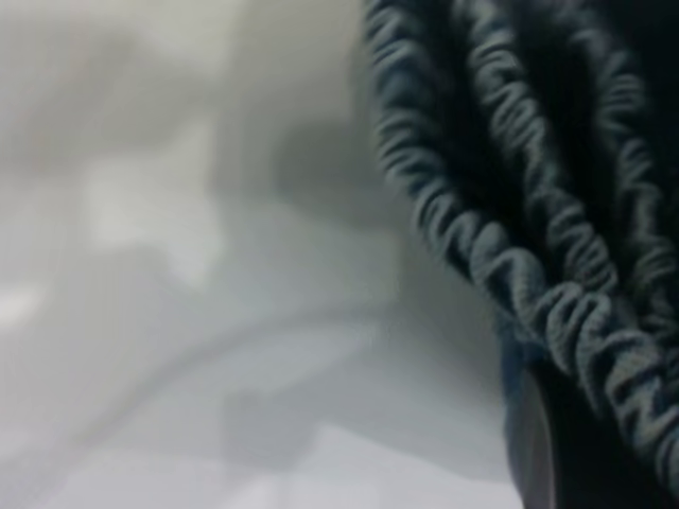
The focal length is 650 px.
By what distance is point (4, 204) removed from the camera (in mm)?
125

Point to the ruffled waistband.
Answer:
(500, 266)

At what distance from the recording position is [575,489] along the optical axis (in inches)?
3.36

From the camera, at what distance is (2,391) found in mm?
125

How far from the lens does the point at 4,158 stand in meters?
0.125

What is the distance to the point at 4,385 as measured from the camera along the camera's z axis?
125 mm

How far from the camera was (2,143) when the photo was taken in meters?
0.125
